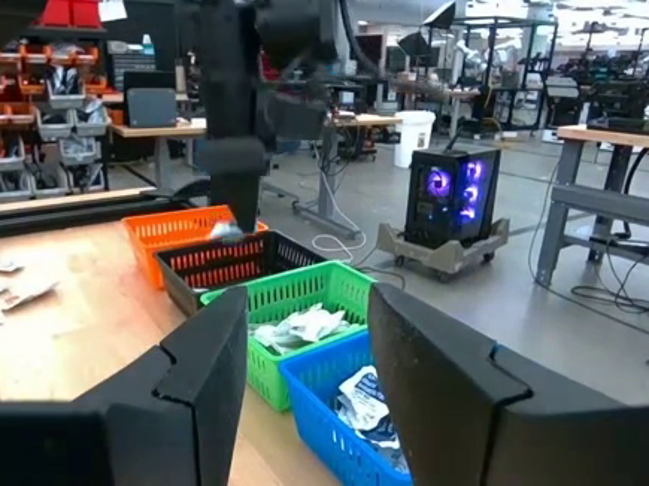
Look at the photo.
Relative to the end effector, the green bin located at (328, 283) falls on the right.
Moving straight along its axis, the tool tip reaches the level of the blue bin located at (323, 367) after 180 mm.
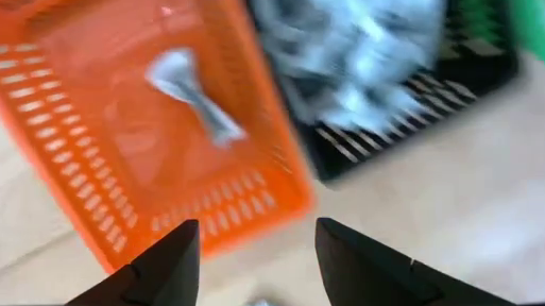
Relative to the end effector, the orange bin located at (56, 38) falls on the left.
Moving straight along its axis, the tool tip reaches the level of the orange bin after 101 mm.
